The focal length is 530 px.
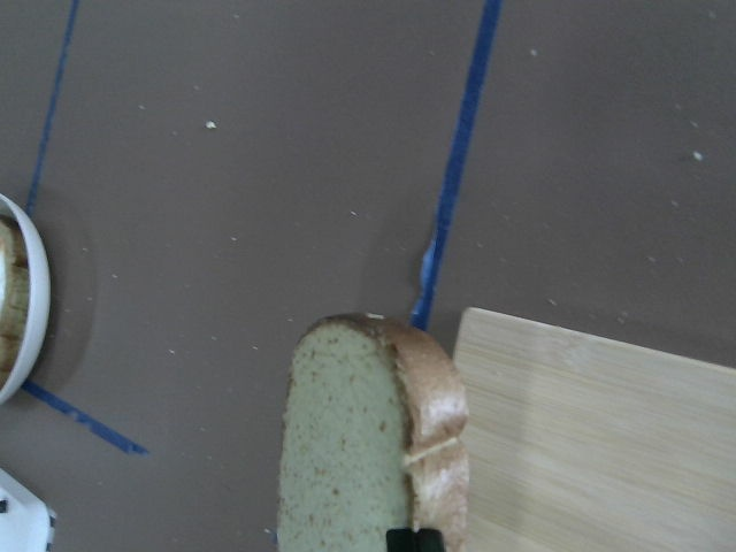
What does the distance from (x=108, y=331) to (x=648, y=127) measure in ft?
1.272

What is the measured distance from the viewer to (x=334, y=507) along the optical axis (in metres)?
0.177

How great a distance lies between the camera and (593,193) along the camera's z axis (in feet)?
0.824

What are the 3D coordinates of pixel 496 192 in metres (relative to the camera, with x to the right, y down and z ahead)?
(0.065, -0.042, 0.274)

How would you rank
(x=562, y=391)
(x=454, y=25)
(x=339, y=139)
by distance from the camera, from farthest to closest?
(x=339, y=139)
(x=454, y=25)
(x=562, y=391)

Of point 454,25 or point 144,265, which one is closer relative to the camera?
point 454,25

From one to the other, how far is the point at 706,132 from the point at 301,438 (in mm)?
214

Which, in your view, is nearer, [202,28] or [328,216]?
[328,216]

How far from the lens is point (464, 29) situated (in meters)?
0.291

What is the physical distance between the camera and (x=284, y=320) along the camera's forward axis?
332 millimetres

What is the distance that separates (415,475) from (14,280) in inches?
16.87

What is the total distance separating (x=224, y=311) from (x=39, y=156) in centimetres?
27.5

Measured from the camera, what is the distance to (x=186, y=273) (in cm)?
37.8

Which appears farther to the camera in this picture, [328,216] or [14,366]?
[14,366]

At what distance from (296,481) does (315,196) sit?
182mm

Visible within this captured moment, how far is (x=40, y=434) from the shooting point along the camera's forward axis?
17.44 inches

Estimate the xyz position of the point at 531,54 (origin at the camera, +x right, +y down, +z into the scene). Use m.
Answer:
(0.083, -0.112, 0.272)

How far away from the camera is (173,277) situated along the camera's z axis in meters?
0.384

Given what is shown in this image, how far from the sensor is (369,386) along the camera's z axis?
16.5cm

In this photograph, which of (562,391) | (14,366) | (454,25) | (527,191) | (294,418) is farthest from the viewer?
(14,366)

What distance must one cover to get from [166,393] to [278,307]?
0.115 meters

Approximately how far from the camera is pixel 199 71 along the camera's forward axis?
0.391 metres

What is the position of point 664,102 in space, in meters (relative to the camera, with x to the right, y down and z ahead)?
(0.133, -0.078, 0.240)
